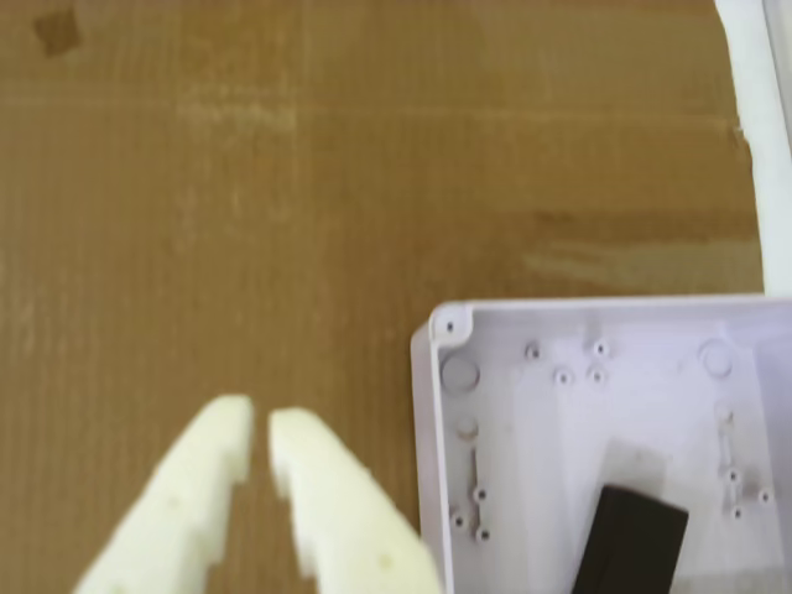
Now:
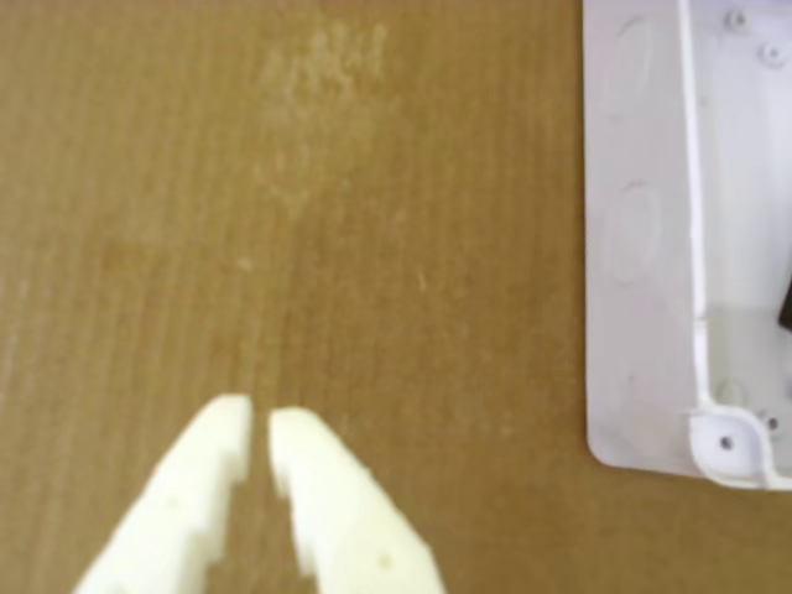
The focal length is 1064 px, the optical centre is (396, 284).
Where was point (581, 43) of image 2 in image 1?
[409, 391]
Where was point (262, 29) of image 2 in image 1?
[165, 427]
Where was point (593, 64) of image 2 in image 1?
[416, 420]
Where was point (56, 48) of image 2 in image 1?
[15, 475]
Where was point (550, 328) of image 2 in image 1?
out of view
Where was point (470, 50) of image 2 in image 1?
[325, 413]
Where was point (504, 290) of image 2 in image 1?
out of view
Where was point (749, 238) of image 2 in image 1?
[545, 534]
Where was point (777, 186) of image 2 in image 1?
[566, 486]
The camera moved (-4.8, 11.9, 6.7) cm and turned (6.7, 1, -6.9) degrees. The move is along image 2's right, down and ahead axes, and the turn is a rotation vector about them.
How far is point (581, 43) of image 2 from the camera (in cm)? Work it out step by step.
Match in image 1: (409, 391)
Lens distortion: small
Corrected for the turn = (409, 391) rotated by (-6.7, -1, 6.9) degrees = (370, 518)
Shift in y = 518 - 43 = 475 px
Pixels from centre = 518 - 284 = 234 px
Depth = (focal length * move down - pixels from centre * move ahead) / shift = (1064 * 11.9 - 234 * 6.7) / 475 = (12661.6 - 1567.8) / 475 = 11093.8 / 475 = 23.4 cm
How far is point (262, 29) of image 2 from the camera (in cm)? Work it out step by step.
Match in image 1: (165, 427)
Lens distortion: small
Corrected for the turn = (165, 427) rotated by (-6.7, -1, 6.9) degrees = (117, 526)
Shift in y = 526 - 29 = 497 px
Pixels from centre = 526 - 284 = 242 px
Depth = (focal length * move down - pixels from centre * move ahead) / shift = (1064 * 11.9 - 242 * 6.7) / 497 = (12661.6 - 1621.4) / 497 = 11040.2 / 497 = 22.2 cm
